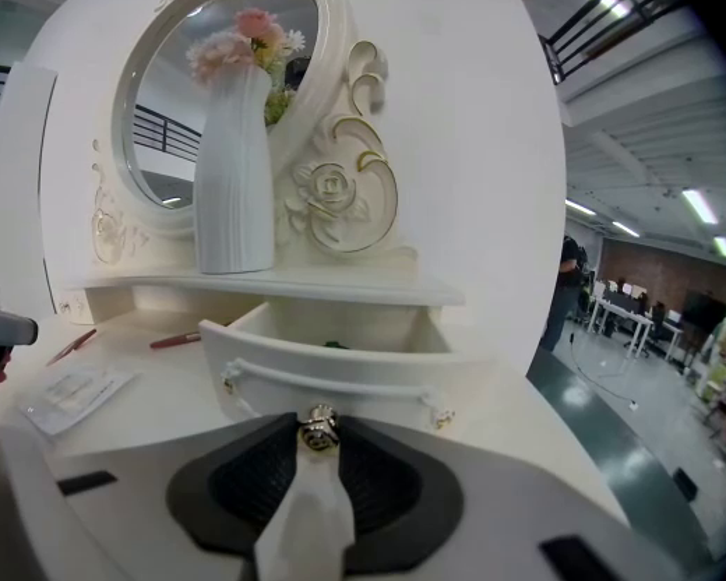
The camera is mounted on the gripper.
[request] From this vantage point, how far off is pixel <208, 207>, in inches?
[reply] 6.7
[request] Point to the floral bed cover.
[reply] not in this picture
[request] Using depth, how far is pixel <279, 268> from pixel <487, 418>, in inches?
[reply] 10.2
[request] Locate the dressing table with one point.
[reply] <500, 422>
